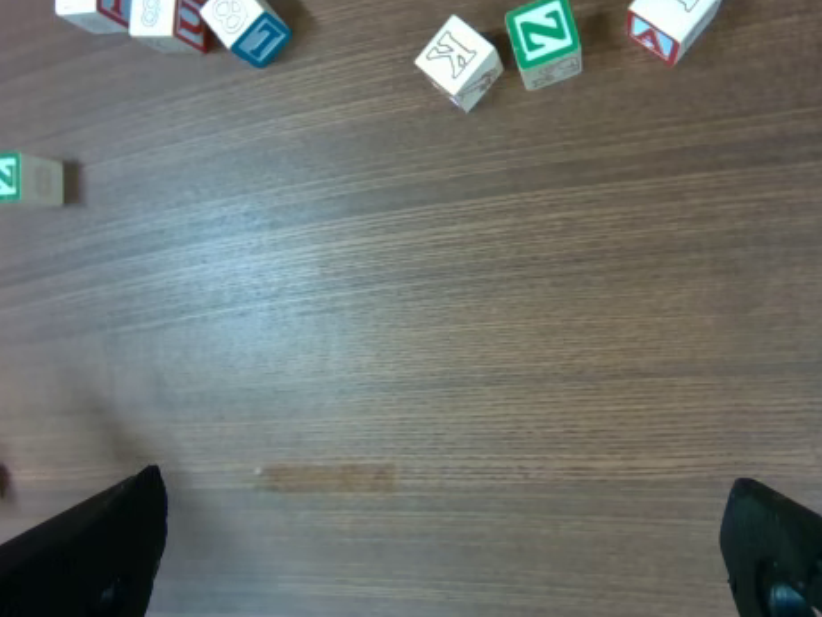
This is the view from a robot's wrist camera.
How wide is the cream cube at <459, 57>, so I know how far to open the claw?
About 36 millimeters.
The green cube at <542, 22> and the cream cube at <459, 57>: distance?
About 42 millimeters.
